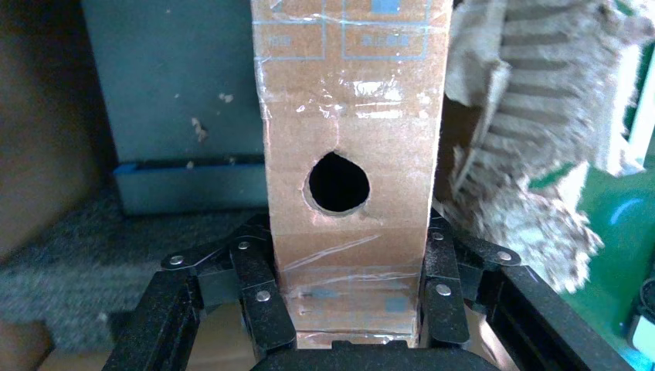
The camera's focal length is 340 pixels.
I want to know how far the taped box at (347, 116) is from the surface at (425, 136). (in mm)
23

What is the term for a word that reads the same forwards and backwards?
A palindrome

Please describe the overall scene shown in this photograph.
A black two-fingered gripper holds a brown cardboard piece that has a round hole and clear tape on it. Behind it, a flat dark bluish-grey object lies on the left. Torn, ragged packing material and a green surface are visible on the right.

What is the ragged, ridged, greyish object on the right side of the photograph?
It appears to be a piece of torn packing material.

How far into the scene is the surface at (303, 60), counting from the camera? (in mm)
87

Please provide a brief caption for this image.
Gripper holding cardboard with a round hole

